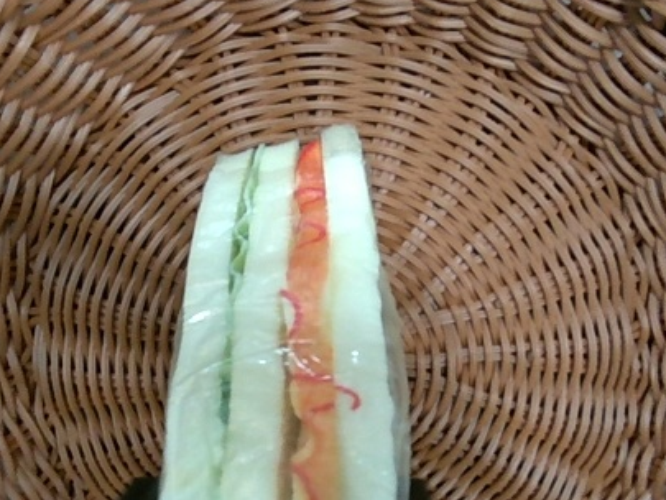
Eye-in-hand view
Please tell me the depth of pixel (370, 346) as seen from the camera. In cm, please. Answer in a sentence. Its depth is about 14.7 cm.
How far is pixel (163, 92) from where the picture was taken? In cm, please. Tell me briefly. 21.2 cm from the camera.
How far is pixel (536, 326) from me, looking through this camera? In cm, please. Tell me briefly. Maybe 21.6 cm.
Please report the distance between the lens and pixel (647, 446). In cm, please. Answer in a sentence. It's roughly 21.4 cm from the lens.
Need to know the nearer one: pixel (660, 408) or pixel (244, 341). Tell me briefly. Pixel (244, 341).
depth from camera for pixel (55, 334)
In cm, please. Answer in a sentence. It's roughly 22.2 cm from the lens.
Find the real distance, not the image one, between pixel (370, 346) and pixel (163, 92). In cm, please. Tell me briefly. Best guess: 11.7 cm.
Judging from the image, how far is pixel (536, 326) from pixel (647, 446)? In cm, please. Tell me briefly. Somewhere around 5.7 cm.
